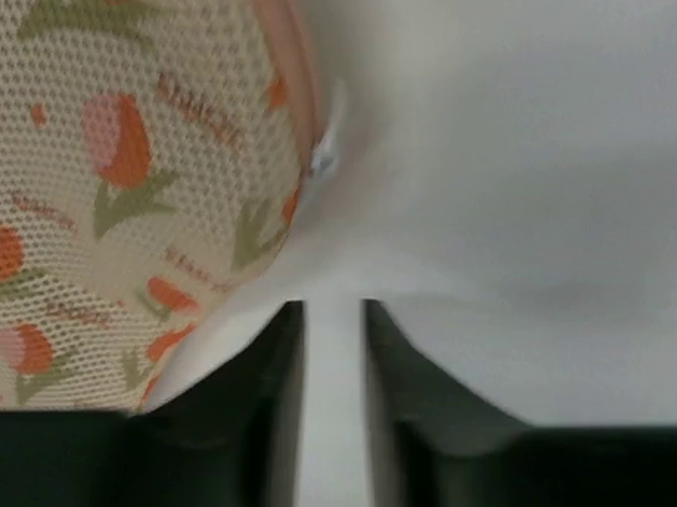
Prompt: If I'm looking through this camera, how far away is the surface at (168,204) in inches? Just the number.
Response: 6.3

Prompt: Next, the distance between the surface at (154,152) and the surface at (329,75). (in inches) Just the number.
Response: 2.0

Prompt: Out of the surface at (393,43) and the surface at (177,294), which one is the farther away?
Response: surface at (177,294)

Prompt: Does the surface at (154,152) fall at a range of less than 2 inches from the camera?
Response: No.

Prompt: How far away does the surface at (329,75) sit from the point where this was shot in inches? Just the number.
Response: 6.1

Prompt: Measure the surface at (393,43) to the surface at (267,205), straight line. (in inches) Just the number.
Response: 2.1

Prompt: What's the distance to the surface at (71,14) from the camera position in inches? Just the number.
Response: 5.5

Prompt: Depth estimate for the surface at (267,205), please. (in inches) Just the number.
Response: 6.2

